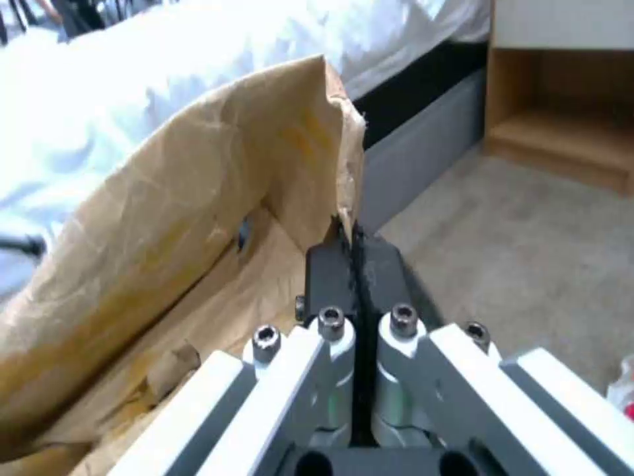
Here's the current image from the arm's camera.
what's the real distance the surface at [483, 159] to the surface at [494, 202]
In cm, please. About 21 centimeters.
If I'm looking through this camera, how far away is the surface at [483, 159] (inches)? That's 44 inches.
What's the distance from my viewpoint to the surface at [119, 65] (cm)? It's about 52 centimeters away.
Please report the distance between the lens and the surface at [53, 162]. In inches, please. It's 20 inches away.
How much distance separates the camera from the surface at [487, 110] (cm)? Somewhere near 105 centimeters.
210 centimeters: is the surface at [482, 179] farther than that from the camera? No.
